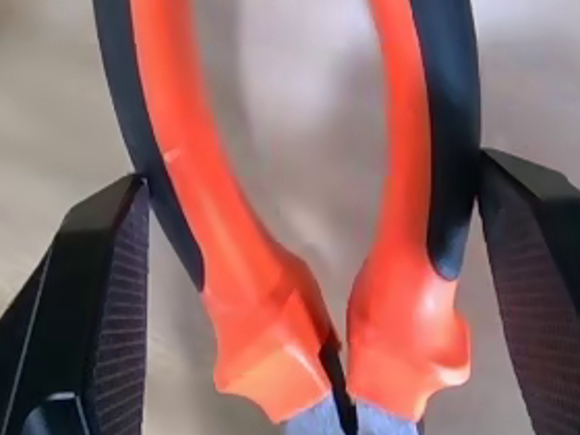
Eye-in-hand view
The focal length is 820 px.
Query: How far into the scene is the orange-and-black pliers near (407, 121), counting from the camera in metres?
Result: around 0.117 m
Query: Estimate the camera's range to pixel (355, 146). Give it in metres.
Result: around 0.175 m
Query: Is pixel (164, 15) more distant from the camera than 0.05 m?
Result: yes
Query: how far between pixel (479, 185) and the orange-and-black pliers near (407, 121)
Give it in metres.
Result: around 0.019 m
Query: At what distance from the camera does pixel (278, 177) appear in metres?
Result: around 0.178 m
